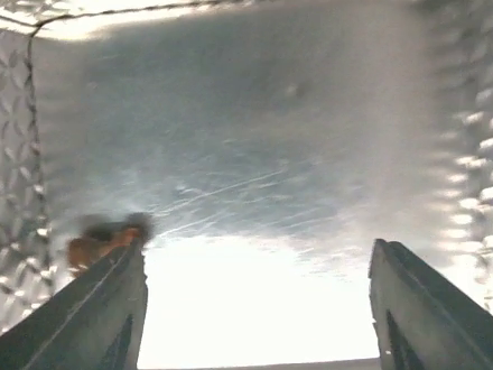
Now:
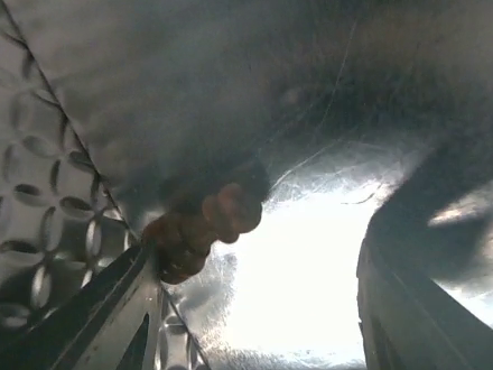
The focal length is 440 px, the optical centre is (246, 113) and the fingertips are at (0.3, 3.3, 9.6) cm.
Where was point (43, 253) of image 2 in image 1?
[8, 239]
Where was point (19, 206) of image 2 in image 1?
[7, 208]
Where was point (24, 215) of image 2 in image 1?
[7, 214]
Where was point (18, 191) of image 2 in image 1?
[9, 199]
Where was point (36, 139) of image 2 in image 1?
[24, 172]
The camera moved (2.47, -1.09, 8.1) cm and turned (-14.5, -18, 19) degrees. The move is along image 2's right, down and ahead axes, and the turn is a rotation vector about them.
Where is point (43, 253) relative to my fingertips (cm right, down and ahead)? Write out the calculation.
Same point in image 1: (8, 239)
Lens distortion: small
Without the rotation = (8, 239) rotated by (14.5, 18, -19) degrees = (199, 158)
Shift in x = 199 - 43 = 156 px
Pixels from centre = 199 - 246 = -47 px
Depth = (focal length × move right - pixels from centre × move ahead) / shift = (440 × 2.47 - (-47) × 8.1) / 156 = (1086.8 - (-380.7)) / 156 = 1467.5 / 156 = 9.4 cm
Right of the camera = (x - centre x) × depth / focal length = (43 - 246) × 9.4 / 440 = -4.3 cm
Down from the camera = (y - centre y) × depth / focal length = (253 - 113) × 9.4 / 440 = 3.0 cm
From the fingertips = (right, down, depth) - fingertips = (-4.3, 3.0, 9.4) - (0.3, 3.3, 9.6) = (-4.6, -0.3, -0.2) cm
If I closed now, would that point be between the fingertips? maybe
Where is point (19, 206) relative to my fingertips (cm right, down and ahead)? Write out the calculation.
Same point in image 1: (7, 208)
Lens distortion: small
Without the rotation = (7, 208) rotated by (14.5, 18, -19) degrees = (188, 134)
Shift in x = 188 - 19 = 169 px
Pixels from centre = 188 - 246 = -58 px
Depth = (focal length × move right - pixels from centre × move ahead) / shift = (440 × 2.47 - (-58) × 8.1) / 169 = (1086.8 - (-469.8)) / 169 = 1556.6 / 169 = 9.2 cm
Right of the camera = (x - centre x) × depth / focal length = (19 - 246) × 9.2 / 440 = -4.7 cm
Down from the camera = (y - centre y) × depth / focal length = (206 - 113) × 9.2 / 440 = 1.9 cm
From the fingertips = (right, down, depth) - fingertips = (-4.7, 1.9, 9.2) - (0.3, 3.3, 9.6) = (-5.0, -1.4, -0.4) cm
If I closed now, would that point be between the fingertips? no
